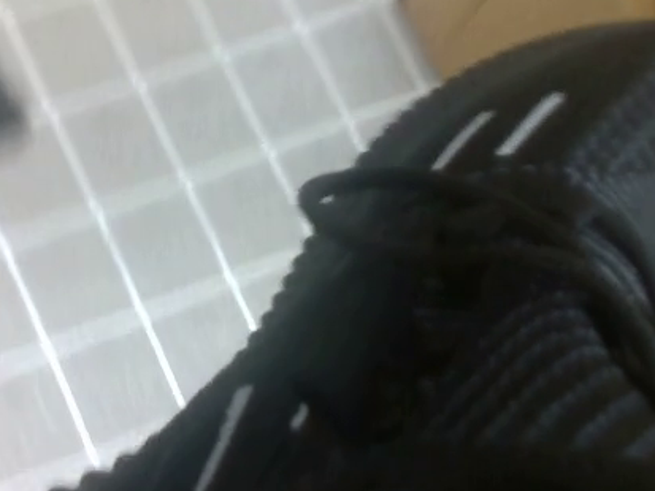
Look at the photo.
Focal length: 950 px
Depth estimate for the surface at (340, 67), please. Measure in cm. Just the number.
43.3
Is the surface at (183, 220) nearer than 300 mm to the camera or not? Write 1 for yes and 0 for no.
0
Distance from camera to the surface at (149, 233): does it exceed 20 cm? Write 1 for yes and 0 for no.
1
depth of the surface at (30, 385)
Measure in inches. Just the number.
14.2
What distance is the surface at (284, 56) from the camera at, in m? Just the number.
0.428
